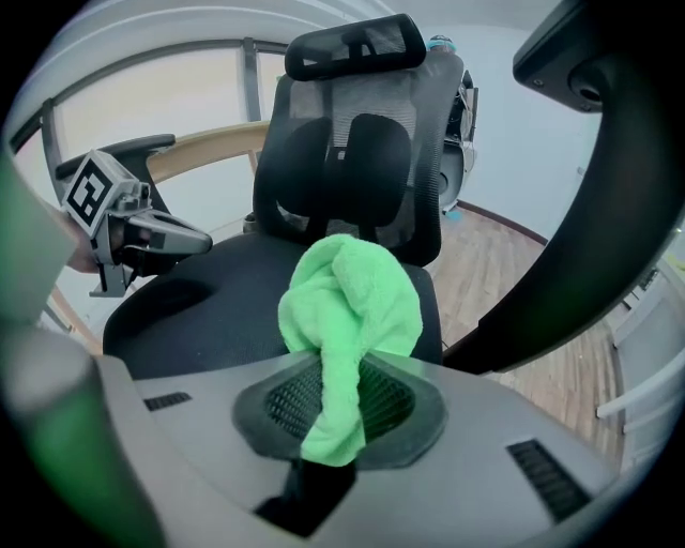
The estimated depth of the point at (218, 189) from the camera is 103.7 cm.
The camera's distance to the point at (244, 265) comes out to 28.6 cm.
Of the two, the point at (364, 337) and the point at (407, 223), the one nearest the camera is the point at (364, 337).
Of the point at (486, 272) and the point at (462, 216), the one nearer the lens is the point at (486, 272).
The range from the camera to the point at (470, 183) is 151.4 cm.
